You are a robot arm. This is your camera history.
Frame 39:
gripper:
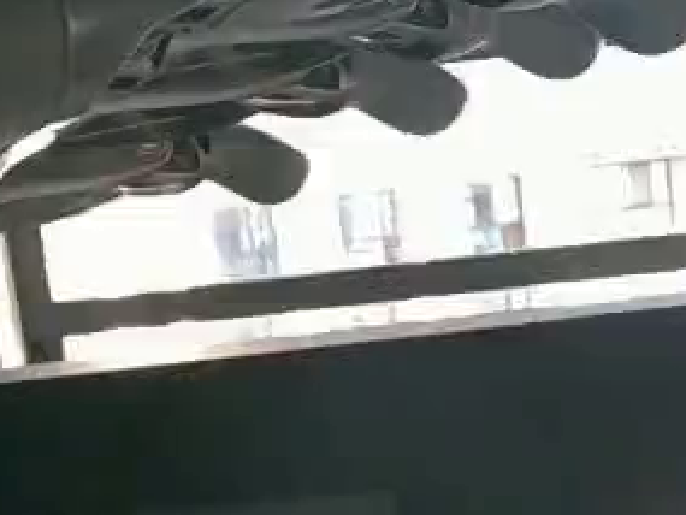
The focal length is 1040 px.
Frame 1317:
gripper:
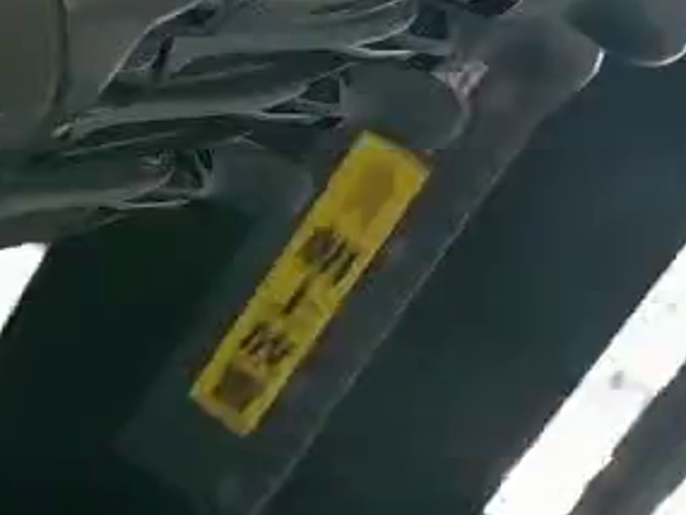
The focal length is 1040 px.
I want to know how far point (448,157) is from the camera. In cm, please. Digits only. 24.8
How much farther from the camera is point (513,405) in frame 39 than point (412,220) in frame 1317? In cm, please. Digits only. 5.6
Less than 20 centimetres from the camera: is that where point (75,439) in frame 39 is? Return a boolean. False
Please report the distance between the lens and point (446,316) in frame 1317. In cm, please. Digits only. 25.0
